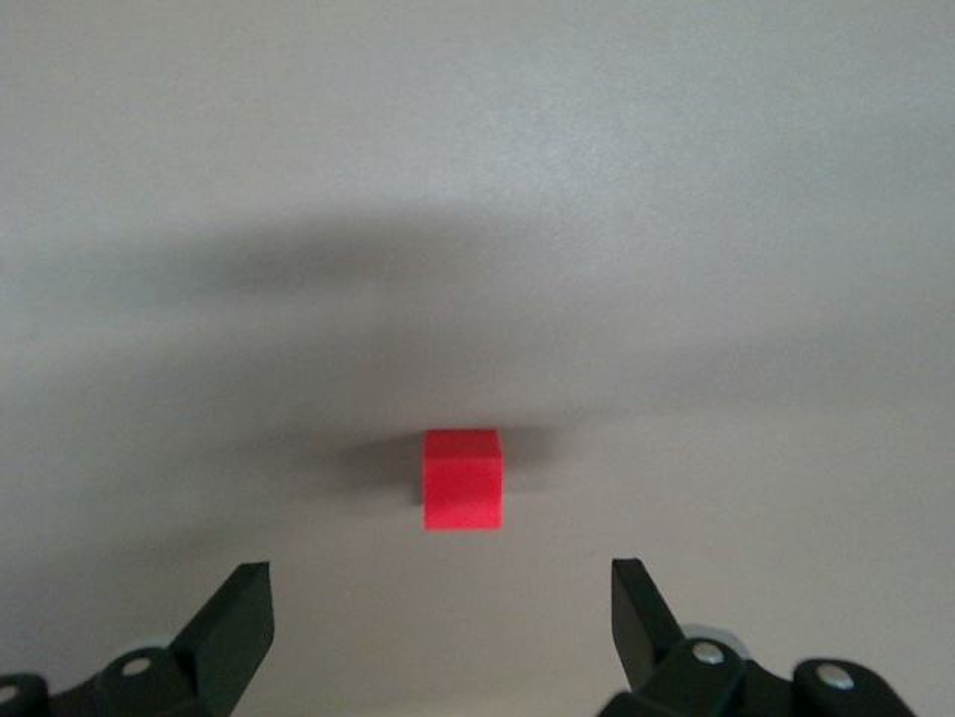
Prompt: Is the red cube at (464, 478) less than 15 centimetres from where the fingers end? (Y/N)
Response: Y.

